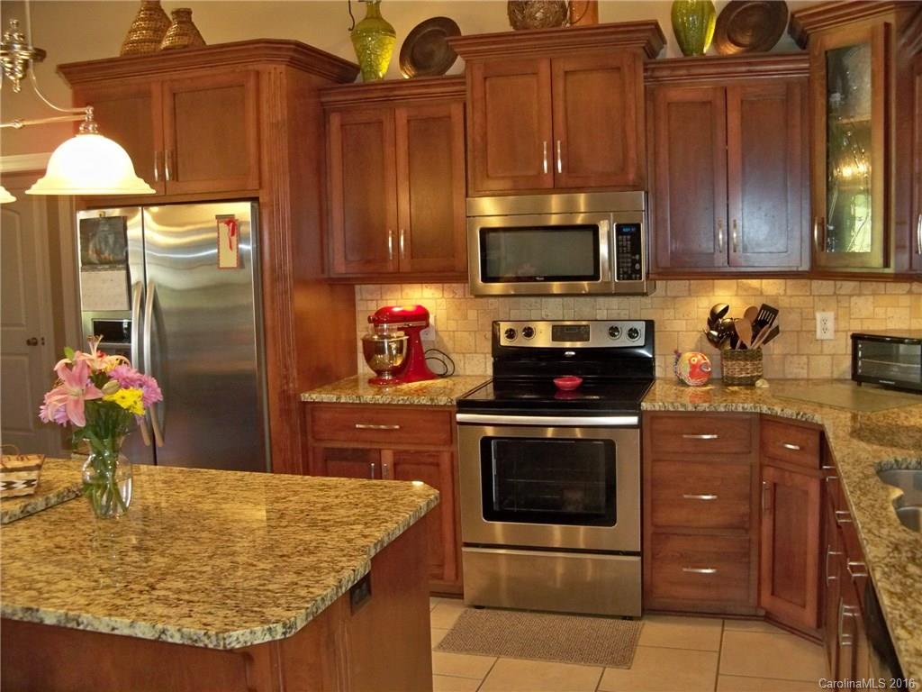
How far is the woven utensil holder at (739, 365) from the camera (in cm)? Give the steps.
Opposite edges: (720, 367), (763, 367)
True size: about 18.7 cm
Size in the image = 763 - 720 = 43 px
Focal length: about 930 px
Depth = focal length * true size / size in the image = 930 * 18.7 / 43 = 404.4 cm
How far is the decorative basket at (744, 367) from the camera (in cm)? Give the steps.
Opposite edges: (720, 367), (763, 367)
True size: about 18.7 cm
Size in the image = 763 - 720 = 43 px
Depth = focal length * true size / size in the image = 930 * 18.7 / 43 = 404.4 cm
